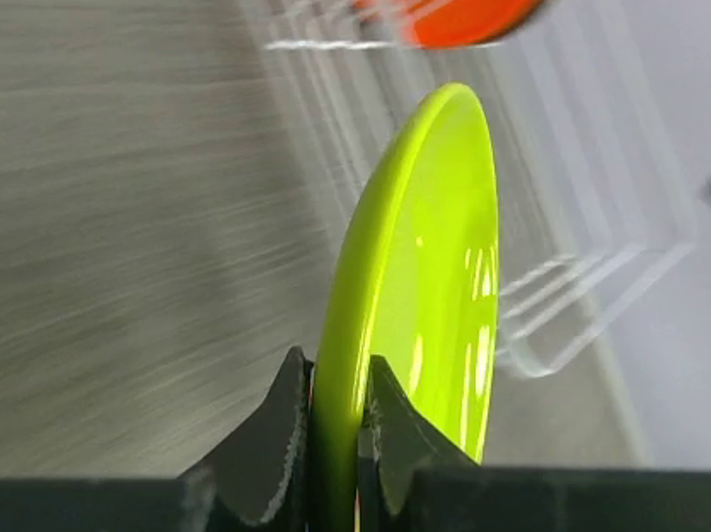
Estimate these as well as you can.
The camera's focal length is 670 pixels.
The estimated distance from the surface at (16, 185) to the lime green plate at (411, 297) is 18.2 centimeters.
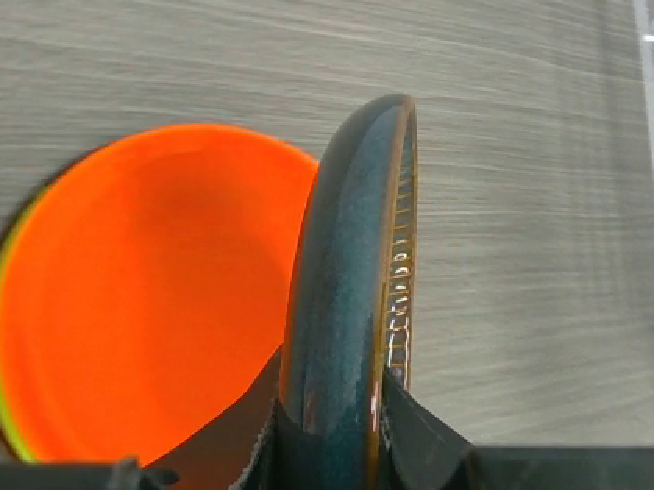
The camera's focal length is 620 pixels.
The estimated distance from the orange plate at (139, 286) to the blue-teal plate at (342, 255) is 15.7 centimeters.
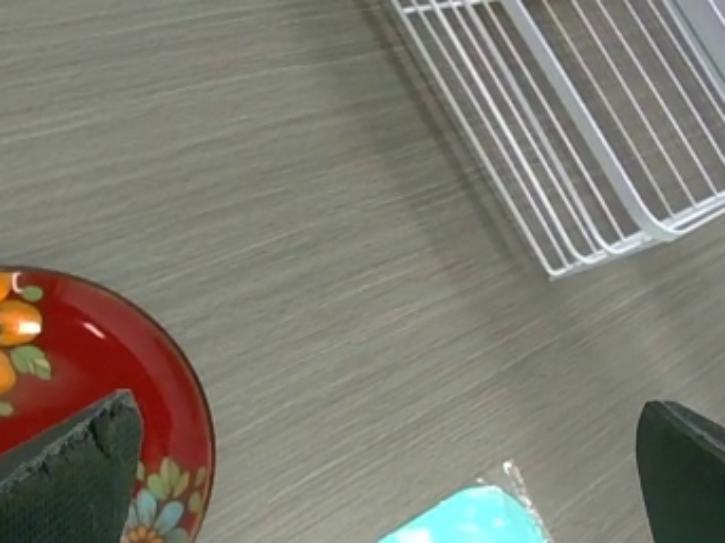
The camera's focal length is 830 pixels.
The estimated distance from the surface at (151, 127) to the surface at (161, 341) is 12.8 centimeters.
